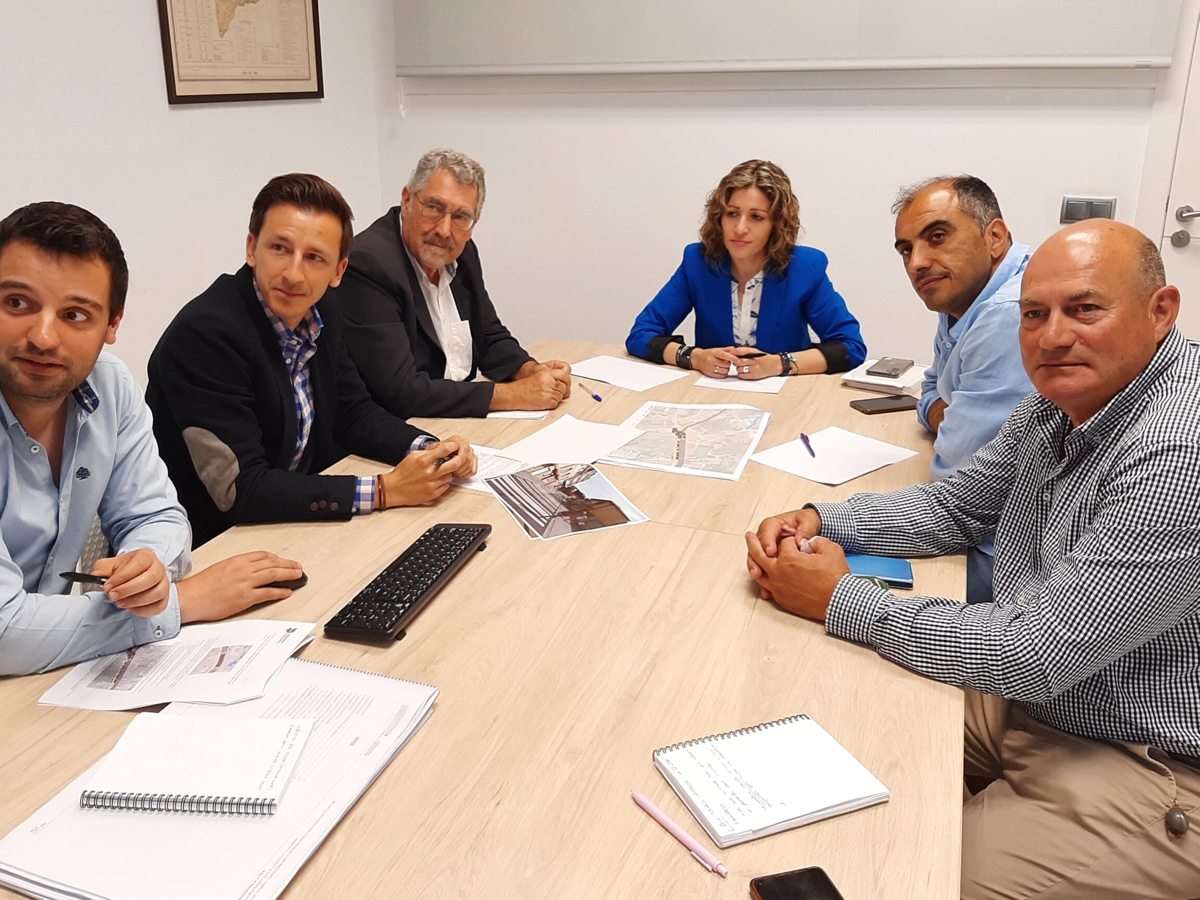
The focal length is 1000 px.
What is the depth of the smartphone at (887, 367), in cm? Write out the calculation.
Edge pixels: (865, 374), (914, 362)
True size across the view ≈ 13.2 cm
Size in pixels = √((914 − 865)² + (374 − 362)²) = 50 px
Distance = focal length × true size / size in pixels = 1000 × 13.2 / 50 = 264.0 cm
